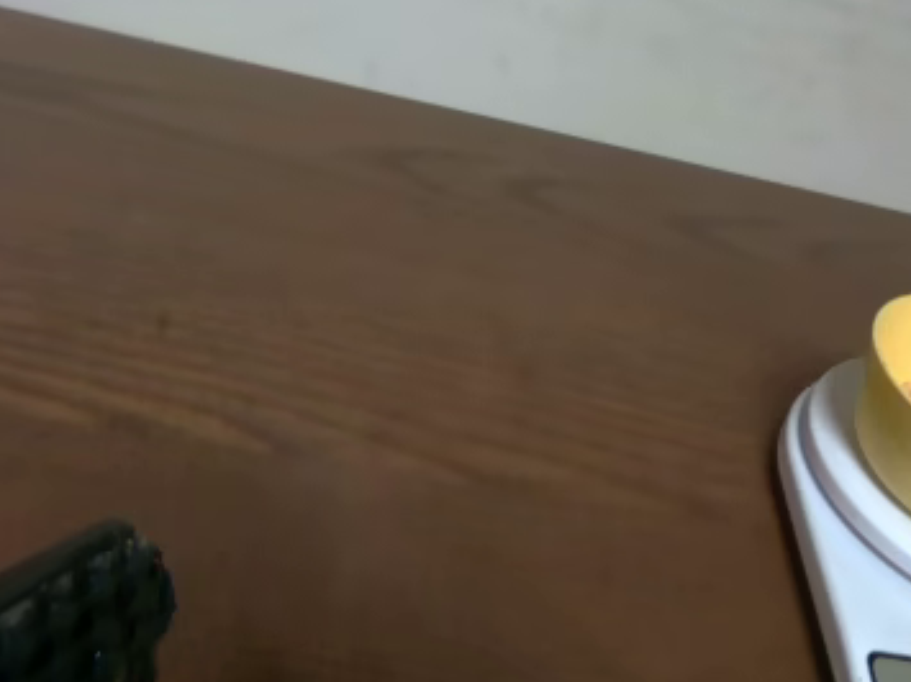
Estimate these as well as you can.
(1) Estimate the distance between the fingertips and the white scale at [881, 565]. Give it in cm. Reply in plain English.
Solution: Measured from the fingertips, the white scale is 24.8 centimeters away.
